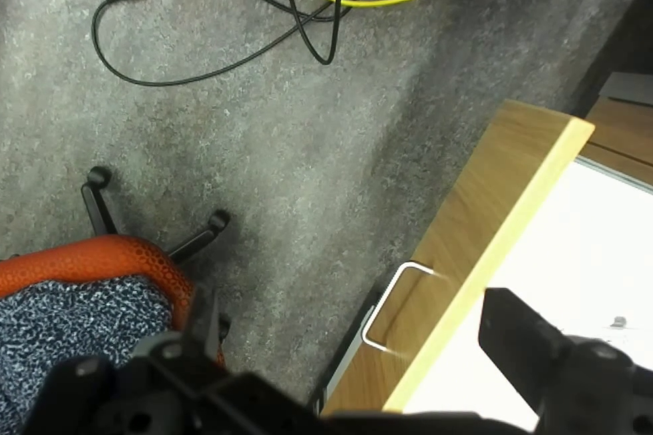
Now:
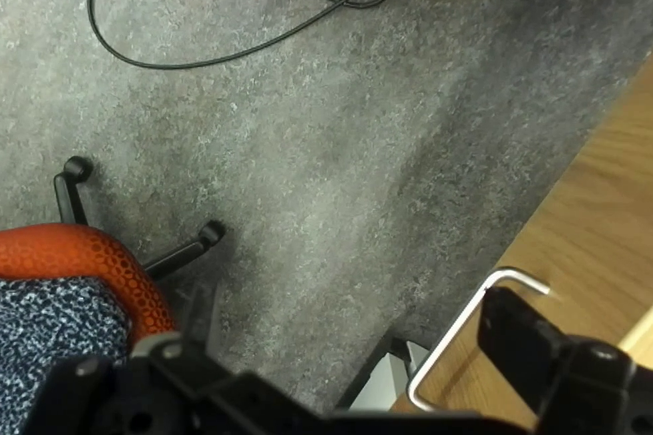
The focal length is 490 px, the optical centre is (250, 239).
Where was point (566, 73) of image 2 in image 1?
[500, 62]
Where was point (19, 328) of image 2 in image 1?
[90, 318]
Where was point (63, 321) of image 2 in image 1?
[123, 310]
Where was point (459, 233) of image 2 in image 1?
[424, 202]
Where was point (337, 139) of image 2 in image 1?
[317, 133]
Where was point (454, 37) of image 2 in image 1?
[406, 40]
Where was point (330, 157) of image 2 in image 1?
[312, 148]
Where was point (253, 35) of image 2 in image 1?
[237, 50]
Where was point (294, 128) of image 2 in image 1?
[280, 126]
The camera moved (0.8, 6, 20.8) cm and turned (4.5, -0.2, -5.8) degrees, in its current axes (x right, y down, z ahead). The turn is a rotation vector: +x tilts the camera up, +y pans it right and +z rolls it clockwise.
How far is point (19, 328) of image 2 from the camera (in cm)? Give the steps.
Same point in image 1: (90, 318)
Lens distortion: small
With the camera's turn undone = (90, 318) rotated by (-4.5, 0.2, 5.8) degrees = (80, 341)
Disparity in x = 80 - 19 = 61 px
Pixels from centre = 80 - 250 = -170 px
Depth = (focal length * move right - pixels from centre * move ahead) / disparity = (490 * 0.8 - (-170) * 20.8) / 61 = (392 - (-3536)) / 61 = 3928 / 61 = 64.4 cm
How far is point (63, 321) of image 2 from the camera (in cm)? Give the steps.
Same point in image 1: (123, 310)
Lens distortion: small
With the camera's turn undone = (123, 310) rotated by (-4.5, 0.2, 5.8) degrees = (115, 336)
Disparity in x = 115 - 63 = 52 px
Pixels from centre = 115 - 250 = -135 px
Depth = (focal length * move right - pixels from centre * move ahead) / disparity = (490 * 0.8 - (-135) * 20.8) / 52 = (392 - (-2808)) / 52 = 3200 / 52 = 61.5 cm
